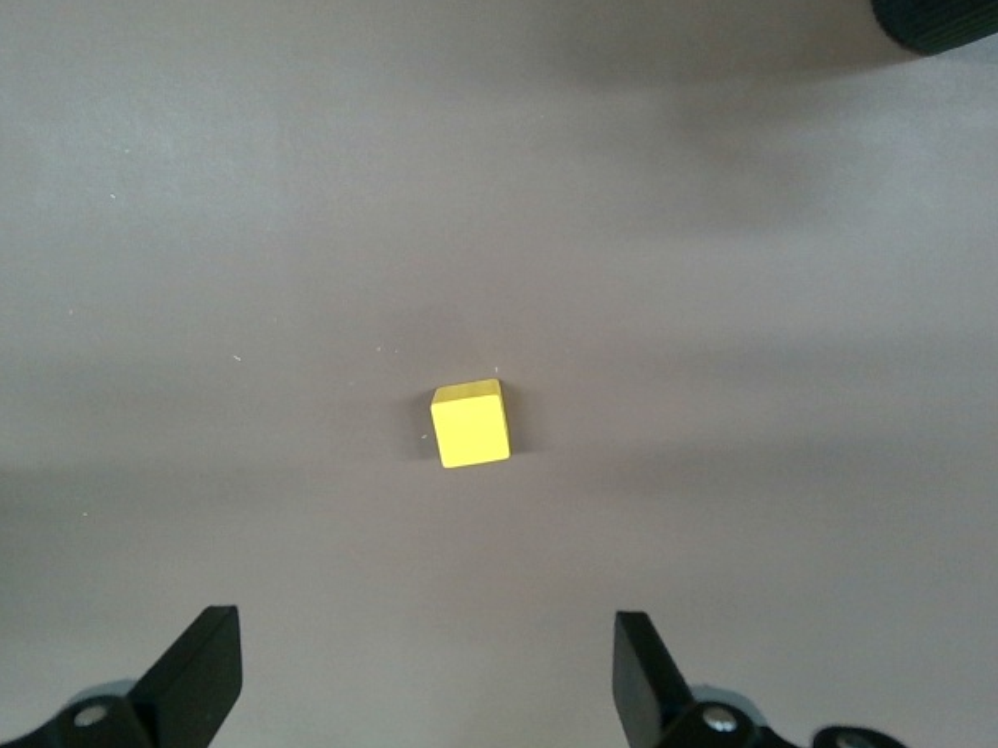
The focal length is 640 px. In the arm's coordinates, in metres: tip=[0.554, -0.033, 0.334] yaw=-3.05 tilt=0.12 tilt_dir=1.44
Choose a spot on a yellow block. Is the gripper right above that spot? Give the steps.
Yellow block: at (465, 409)
Where the gripper would land: (467, 371)
Gap right in the image ≈ -0.001 m
Gap up in the image ≈ -0.017 m
Image right, in the arm's axes = (cos(yaw), sin(yaw)) = (cos(-3.05), sin(-3.05)) = (-0.996, -0.091)
Image up, in the arm's axes = (-sin(yaw), cos(yaw)) = (0.091, -0.996)
Move = gap right × image right + gap up × image up = -0.001 × (-0.996, -0.091) + (-0.017) × (0.091, -0.996) = (-0.001, 0.017) m
New position = tip + move = (0.554, -0.033) + (-0.001, 0.017) = (0.553, -0.016) m
Length of the move = √((-0.001)² + 0.017²) = 0.017 m
Lined up (within 0.02 m)? 0.017 < 0.02, so yes
